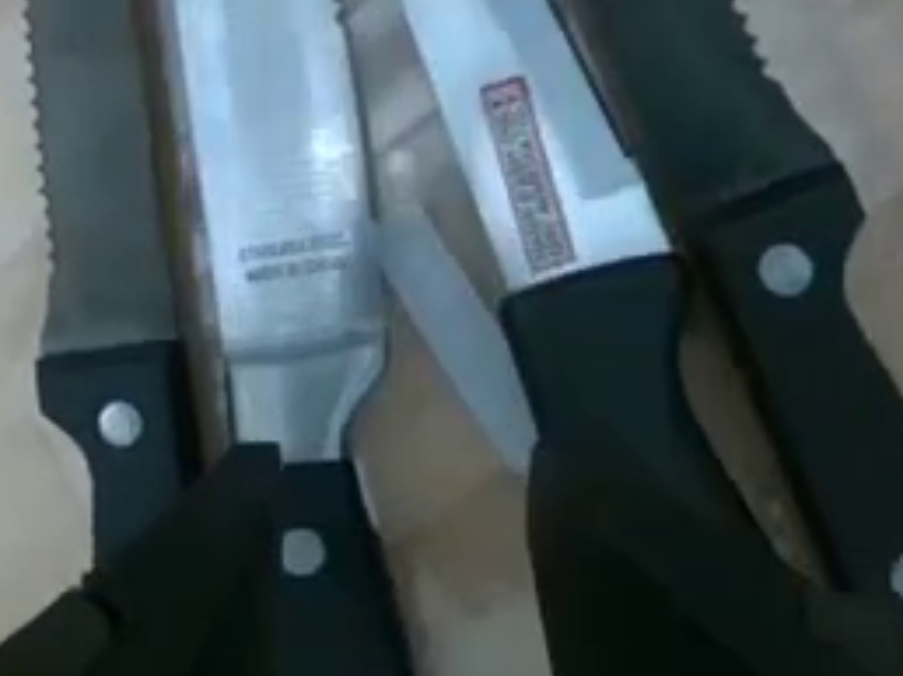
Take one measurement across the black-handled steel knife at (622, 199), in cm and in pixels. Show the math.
Real size ≈ 3.9 cm
Edges: (497, 248), (811, 127)
Apparent size = sqrt((811 - 497)^2 + (248 - 127)^2) = 337 px
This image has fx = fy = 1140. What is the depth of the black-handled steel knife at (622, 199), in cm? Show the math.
Distance from the camera = focal length * real size / apparent size = 1140 * 3.9 / 337 = 13.2 cm
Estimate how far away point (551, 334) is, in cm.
13.8
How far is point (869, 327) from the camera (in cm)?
14.3
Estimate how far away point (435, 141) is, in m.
0.148
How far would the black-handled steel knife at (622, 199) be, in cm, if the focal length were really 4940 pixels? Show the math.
Distance from the camera = focal length * real size / apparent size = 4940 * 3.9 / 337 = 57.2 cm
